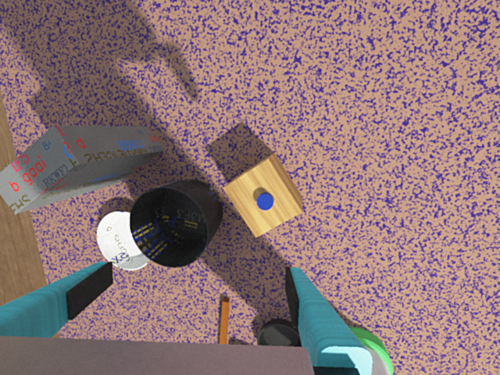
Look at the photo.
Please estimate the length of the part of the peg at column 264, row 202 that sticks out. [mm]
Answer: around 8 millimeters
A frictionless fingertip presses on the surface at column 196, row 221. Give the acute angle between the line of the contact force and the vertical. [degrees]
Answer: around 0 degrees
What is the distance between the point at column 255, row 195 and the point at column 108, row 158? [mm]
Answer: around 138 millimeters
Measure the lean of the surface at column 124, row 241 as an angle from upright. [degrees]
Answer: around 90 degrees
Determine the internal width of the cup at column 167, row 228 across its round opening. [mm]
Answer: around 88 millimeters
